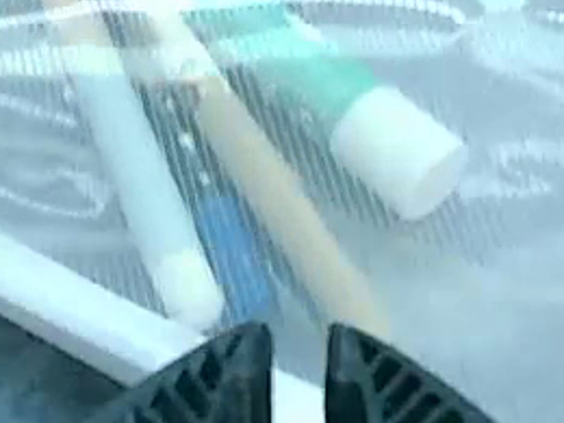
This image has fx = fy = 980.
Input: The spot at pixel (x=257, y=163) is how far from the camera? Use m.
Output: Close to 0.230 metres.
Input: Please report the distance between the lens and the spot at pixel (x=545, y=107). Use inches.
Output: Approximately 9.3 inches.
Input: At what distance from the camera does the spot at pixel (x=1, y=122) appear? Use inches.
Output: Close to 9.5 inches.
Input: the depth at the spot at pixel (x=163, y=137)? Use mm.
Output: The depth is 236 millimetres.
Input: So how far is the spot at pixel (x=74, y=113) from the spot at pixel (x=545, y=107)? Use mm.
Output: Somewhere around 116 millimetres.
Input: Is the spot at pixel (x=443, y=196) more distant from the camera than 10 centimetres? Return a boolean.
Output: true
